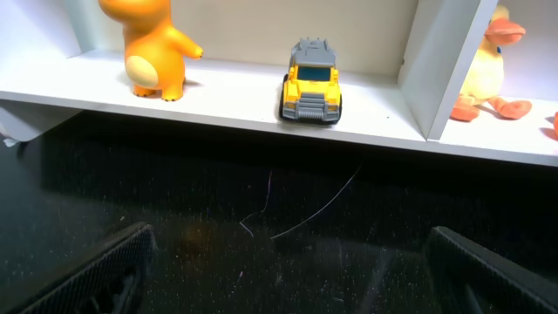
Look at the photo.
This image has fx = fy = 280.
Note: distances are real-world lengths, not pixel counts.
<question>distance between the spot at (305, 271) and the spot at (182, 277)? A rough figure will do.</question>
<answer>112 mm</answer>
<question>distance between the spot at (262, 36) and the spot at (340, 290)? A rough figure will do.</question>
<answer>371 mm</answer>
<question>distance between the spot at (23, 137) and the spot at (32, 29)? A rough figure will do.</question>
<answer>154 mm</answer>
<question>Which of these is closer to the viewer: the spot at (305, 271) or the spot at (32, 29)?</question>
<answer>the spot at (305, 271)</answer>
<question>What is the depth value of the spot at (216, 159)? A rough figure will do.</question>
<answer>404 mm</answer>
